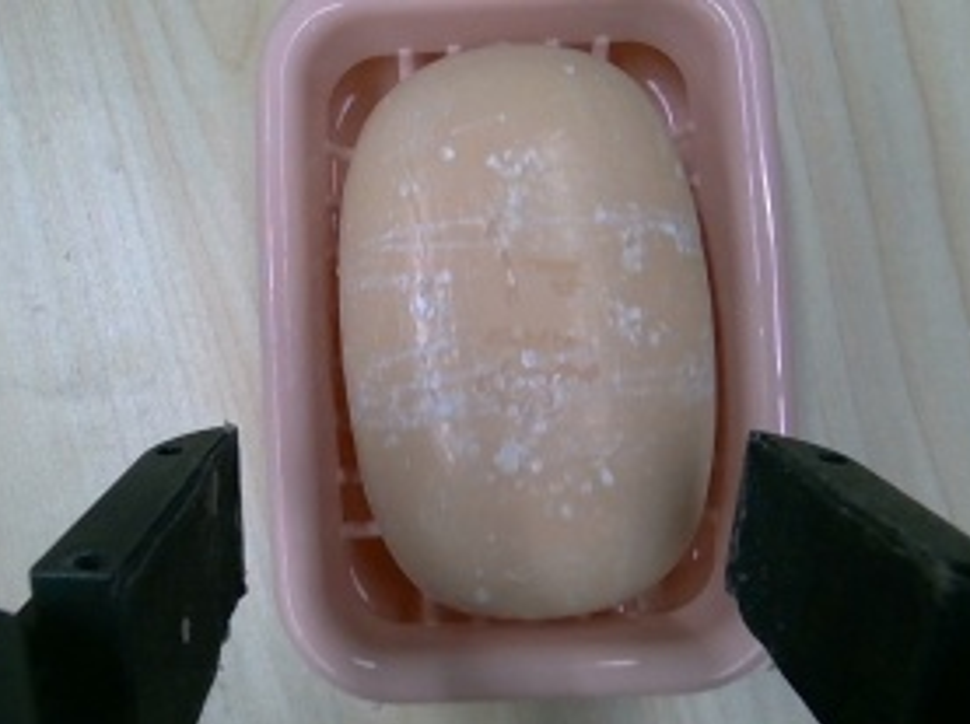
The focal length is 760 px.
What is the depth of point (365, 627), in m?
0.124
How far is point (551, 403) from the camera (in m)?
0.110
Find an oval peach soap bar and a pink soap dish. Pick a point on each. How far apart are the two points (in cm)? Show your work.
Oval peach soap bar: at (530, 306), depth ≈ 11.1 cm
Pink soap dish: at (404, 652), depth ≈ 12.2 cm
Offset across the image ≈ 5.7 cm
Depth offset = 12.2 - 11.1 = 1.1 cm
Total distance = sqrt(offset across the image^2 + depth offset^2) = sqrt(5.7^2 + 1.1^2) = 5.8 cm
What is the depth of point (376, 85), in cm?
12.8
